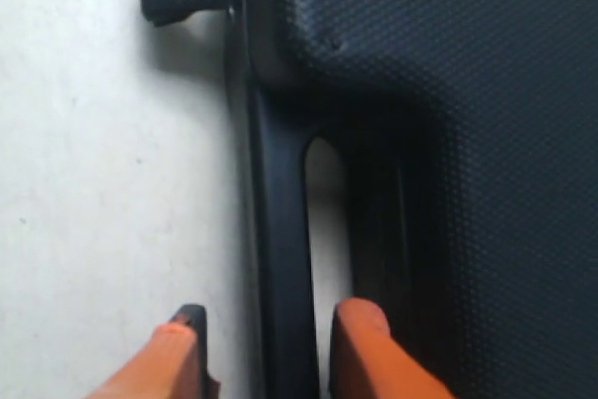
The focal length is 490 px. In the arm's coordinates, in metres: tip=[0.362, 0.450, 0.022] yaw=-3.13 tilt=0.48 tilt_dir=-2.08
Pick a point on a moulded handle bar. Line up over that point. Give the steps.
Moulded handle bar: at (282, 238)
Going straight down, the gripper lands at: (271, 338)
Error right in the picture ≈ 0.000 m
Error up in the picture ≈ 0.024 m
Picture right, in the arm's axes = (cos(yaw), sin(yaw)) = (cos(-3.13), sin(-3.13)) = (-1.000, -0.012)
Picture up, in the arm's axes = (-sin(yaw), cos(yaw)) = (0.012, -1.000)
Move = error right × picture right + error up × picture up = 0.000 × (-1.000, -0.012) + 0.024 × (0.012, -1.000) = (0.000, -0.024) m
Goal = tip + move = (0.362, 0.450) + (0.000, -0.024) = (0.362, 0.426) m
Distance to move = √(0.000² + (-0.024)²) = 0.024 m
Lined up to begin with (within 0.02 m)? 0.024 ≥ 0.02, so no
